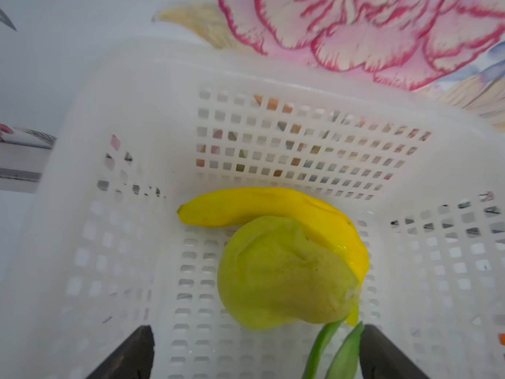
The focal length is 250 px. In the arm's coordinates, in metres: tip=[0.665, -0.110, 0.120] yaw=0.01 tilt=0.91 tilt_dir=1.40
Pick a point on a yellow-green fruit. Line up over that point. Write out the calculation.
Yellow-green fruit: pixel (282, 276)
Spot straight below the gripper: (225, 331)
Gap right in the picture ~ 0.024 m
Gap up in the picture ~ 0.028 m
Picture right, in the arm's axes = (cos(yaw), sin(yaw)) = (cos(0.01), sin(0.01)) = (1.000, 0.010)
Picture up, in the arm's axes = (-sin(yaw), cos(yaw)) = (-0.010, 1.000)
Move = gap right * picture right + gap up * picture up = 0.024 * (1.000, 0.010) + 0.028 * (-0.010, 1.000) = (0.024, 0.028) m
New position = tip + move = (0.665, -0.110) + (0.024, 0.028) = (0.689, -0.082) m
Length of the move = sqrt(0.024**2 + 0.028**2) = 0.037 m
Lined up to begin with (within 0.02 m)? 0.037 >= 0.02, so no
